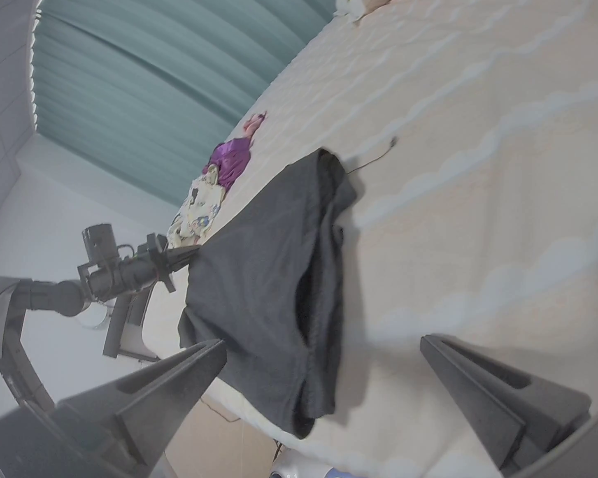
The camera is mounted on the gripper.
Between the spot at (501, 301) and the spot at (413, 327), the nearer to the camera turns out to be the spot at (501, 301).
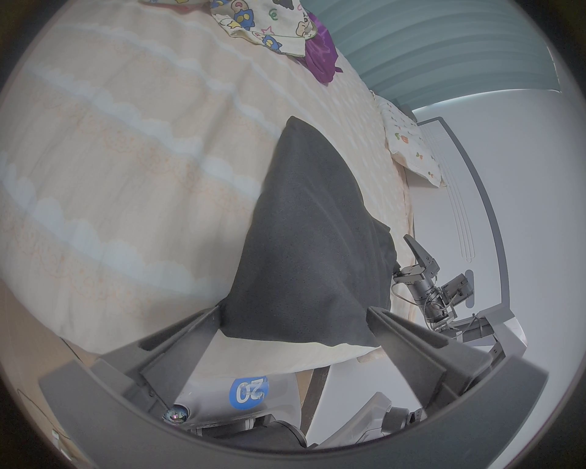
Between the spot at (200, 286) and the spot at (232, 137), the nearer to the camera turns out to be the spot at (200, 286).
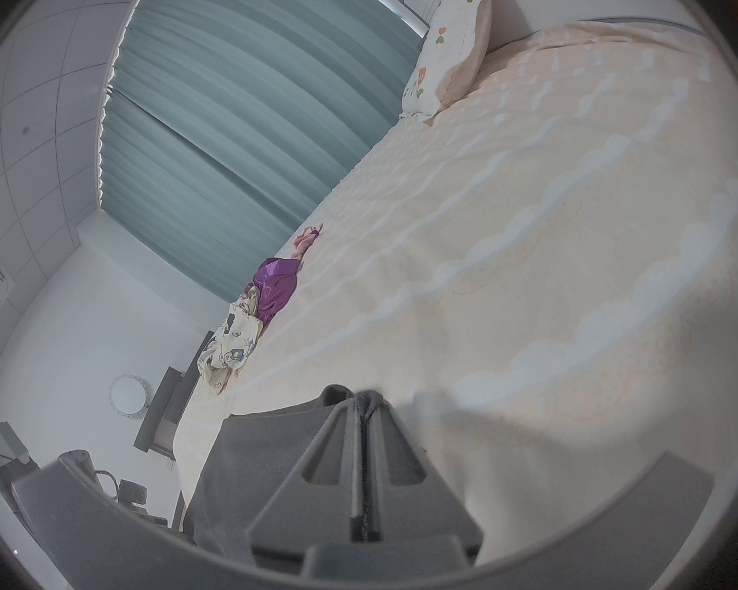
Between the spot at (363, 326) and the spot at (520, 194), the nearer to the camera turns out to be the spot at (520, 194).
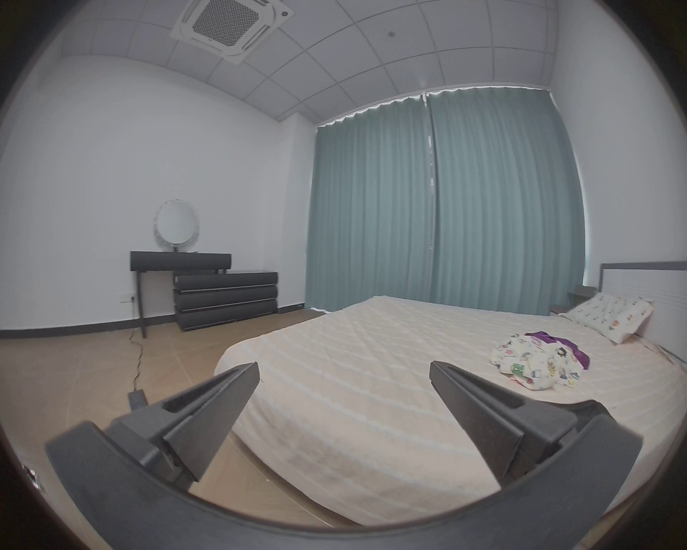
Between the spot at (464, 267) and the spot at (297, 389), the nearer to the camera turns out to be the spot at (297, 389).
